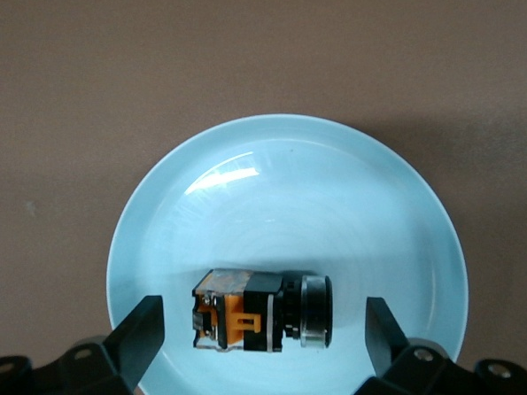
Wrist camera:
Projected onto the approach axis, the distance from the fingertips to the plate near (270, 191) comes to 2.4 cm.
